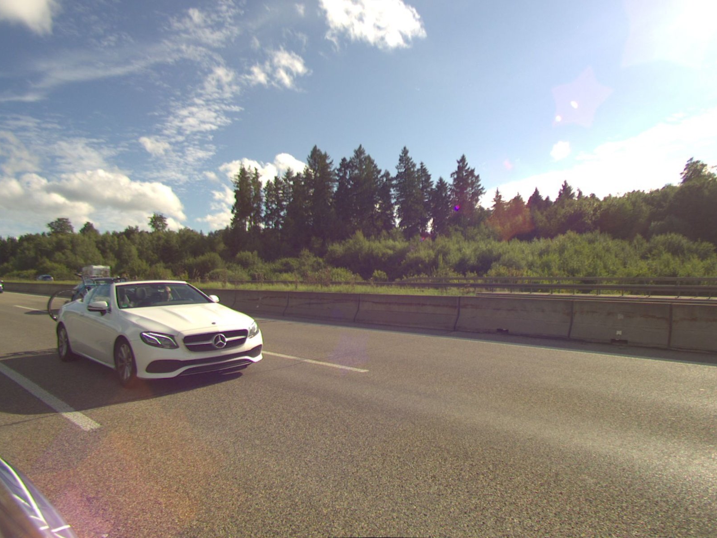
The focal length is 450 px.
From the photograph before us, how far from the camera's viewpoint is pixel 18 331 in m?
13.0

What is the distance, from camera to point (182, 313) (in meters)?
7.82

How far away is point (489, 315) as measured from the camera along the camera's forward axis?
10.6m

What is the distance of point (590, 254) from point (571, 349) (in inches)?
2585

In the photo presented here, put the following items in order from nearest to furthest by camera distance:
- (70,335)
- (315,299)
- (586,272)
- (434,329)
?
(70,335), (434,329), (315,299), (586,272)

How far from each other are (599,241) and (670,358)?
77714 millimetres

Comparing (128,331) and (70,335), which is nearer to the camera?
(128,331)

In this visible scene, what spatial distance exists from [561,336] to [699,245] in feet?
231

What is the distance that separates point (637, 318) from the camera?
8430 millimetres

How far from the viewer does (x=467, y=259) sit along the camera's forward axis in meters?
67.2

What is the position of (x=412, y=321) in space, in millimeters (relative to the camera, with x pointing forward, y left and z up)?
(11986, -1455, -1370)

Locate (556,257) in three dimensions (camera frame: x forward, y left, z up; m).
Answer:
(63.37, -28.71, 1.61)

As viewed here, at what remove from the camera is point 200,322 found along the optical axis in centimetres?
785

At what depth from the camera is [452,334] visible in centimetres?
1098

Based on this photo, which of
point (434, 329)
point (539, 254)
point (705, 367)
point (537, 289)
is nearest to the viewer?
point (705, 367)

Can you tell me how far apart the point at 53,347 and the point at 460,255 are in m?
74.5

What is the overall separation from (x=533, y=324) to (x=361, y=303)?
5.29 m

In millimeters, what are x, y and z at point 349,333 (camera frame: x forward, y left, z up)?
(11611, 213, -1620)

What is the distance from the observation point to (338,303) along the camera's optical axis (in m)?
14.1

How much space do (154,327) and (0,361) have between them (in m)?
3.67

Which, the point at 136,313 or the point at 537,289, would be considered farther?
the point at 537,289

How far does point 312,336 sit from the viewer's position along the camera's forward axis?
1124 centimetres

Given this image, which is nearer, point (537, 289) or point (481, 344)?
point (481, 344)
